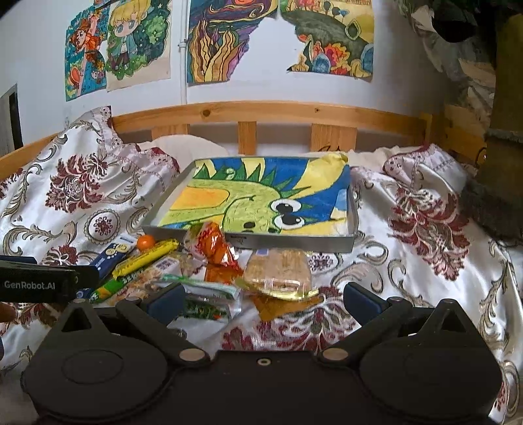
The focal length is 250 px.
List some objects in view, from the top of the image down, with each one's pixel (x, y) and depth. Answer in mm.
1. colorful wall painting: [219, 32], 515 mm
2. colorful wall painting: [337, 36], 490 mm
3. white pillow: [186, 149], 590 mm
4. colorful wall painting: [304, 196], 460 mm
5. red snack bag: [206, 241], 324 mm
6. orange fruit: [144, 242], 361 mm
7. gray tray: [340, 244], 329 mm
8. yellow snack packet: [162, 248], 331 mm
9. packaged bread: [280, 273], 262 mm
10. green clear plastic packet: [194, 286], 247 mm
11. yellow snack packet: [297, 295], 232 mm
12. orange snack packet: [269, 308], 227 mm

